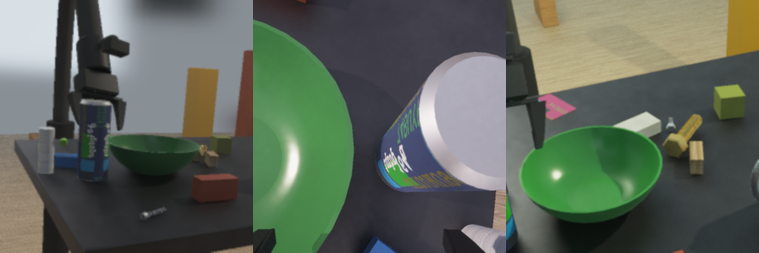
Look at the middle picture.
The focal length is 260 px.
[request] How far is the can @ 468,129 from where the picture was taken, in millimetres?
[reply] 87
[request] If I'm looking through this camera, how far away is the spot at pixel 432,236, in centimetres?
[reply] 20.6
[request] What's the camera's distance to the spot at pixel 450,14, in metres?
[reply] 0.264
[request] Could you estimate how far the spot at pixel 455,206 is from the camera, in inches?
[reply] 8.5
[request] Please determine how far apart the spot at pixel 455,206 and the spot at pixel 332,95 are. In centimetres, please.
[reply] 13.6
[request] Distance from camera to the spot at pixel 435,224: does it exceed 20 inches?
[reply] No.
